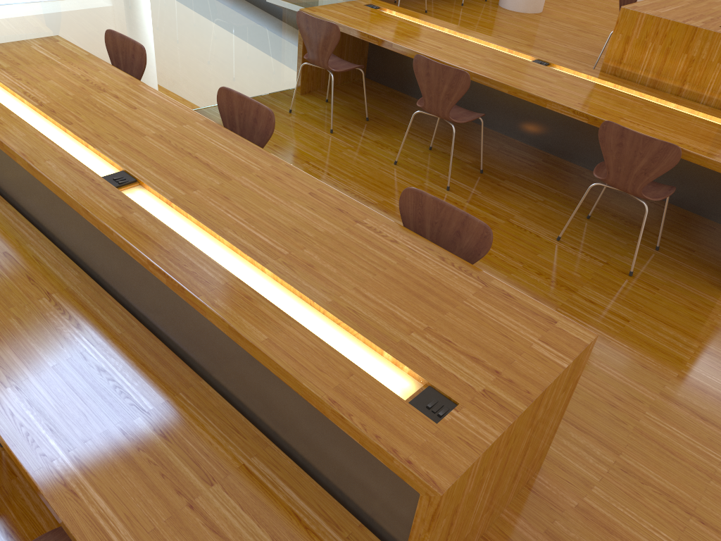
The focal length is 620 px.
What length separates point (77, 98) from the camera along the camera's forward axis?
274cm

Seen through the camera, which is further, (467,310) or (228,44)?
(228,44)

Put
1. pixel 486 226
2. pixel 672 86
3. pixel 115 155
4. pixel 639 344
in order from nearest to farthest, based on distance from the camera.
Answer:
pixel 486 226 < pixel 115 155 < pixel 639 344 < pixel 672 86

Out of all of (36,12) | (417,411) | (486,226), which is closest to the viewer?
(417,411)

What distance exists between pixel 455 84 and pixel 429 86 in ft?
0.59

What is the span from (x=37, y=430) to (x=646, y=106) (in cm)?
326

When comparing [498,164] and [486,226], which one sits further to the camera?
[498,164]

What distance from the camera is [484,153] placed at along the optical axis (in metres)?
4.16

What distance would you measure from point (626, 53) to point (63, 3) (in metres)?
3.22

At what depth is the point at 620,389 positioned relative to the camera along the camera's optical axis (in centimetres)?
248

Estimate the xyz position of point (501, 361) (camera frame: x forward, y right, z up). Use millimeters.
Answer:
(1655, 374, -240)

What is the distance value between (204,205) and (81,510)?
1022 millimetres

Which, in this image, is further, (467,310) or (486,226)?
(486,226)

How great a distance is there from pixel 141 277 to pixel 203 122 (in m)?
0.96

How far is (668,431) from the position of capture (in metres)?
2.32

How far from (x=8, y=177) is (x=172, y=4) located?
5.88 ft

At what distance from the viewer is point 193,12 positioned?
12.8 feet

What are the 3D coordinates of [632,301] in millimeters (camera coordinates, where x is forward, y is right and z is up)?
(2971, 1295, -146)

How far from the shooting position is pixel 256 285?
184cm

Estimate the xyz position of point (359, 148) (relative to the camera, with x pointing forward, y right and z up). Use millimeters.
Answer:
(4029, -7, 788)

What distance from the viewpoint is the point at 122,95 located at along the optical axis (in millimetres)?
2821

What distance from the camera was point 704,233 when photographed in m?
3.58

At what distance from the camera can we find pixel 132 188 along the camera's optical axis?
2.22m
